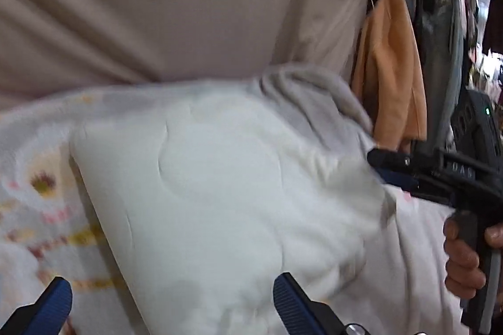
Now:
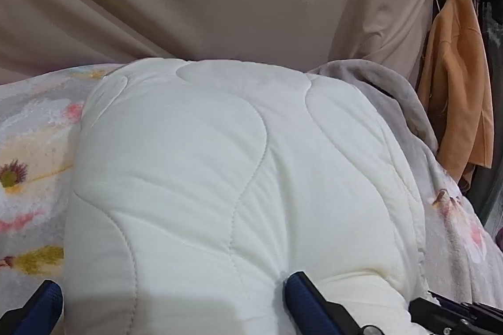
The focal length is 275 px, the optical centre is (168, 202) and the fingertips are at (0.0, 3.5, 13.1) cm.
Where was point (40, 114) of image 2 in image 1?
[54, 135]
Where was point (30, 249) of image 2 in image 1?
[77, 231]
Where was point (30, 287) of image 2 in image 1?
[86, 256]
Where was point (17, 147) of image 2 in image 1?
[43, 162]
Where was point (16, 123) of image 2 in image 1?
[36, 143]
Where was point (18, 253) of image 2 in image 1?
[69, 234]
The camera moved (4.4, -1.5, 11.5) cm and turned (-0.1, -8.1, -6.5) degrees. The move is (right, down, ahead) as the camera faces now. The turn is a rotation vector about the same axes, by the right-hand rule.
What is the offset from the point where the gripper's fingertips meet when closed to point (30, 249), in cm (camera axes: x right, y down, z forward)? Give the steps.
In image 1: (77, 231)
Lens distortion: too large to triangulate
Depth by eye ≈ 19.2 cm
Right of the camera ≈ -10.8 cm
Down from the camera ≈ 3.6 cm
Offset = (right, down, depth) - fingertips = (-10.8, 3.6, 19.2) - (0.0, 3.5, 13.1) = (-10.8, 0.1, 6.1) cm
Between the fingers? no
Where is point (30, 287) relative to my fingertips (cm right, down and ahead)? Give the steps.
In image 1: (86, 256)
Lens distortion: too large to triangulate
Depth by eye ≈ 16.8 cm
Right of the camera ≈ -9.6 cm
Down from the camera ≈ 5.9 cm
Offset = (right, down, depth) - fingertips = (-9.6, 5.9, 16.8) - (0.0, 3.5, 13.1) = (-9.6, 2.4, 3.7) cm
Between the fingers? no
